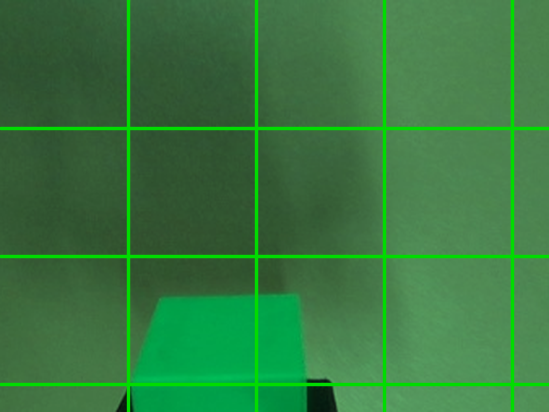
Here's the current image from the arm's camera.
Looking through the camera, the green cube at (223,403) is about 12cm away.
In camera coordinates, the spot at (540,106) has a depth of 21cm.
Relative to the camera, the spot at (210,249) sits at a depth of 21cm.
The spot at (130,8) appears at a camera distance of 21cm.
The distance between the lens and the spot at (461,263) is 21cm.
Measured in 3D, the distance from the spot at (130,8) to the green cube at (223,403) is 14cm.
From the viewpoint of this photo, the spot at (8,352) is 21cm away.
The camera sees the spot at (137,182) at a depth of 21cm.
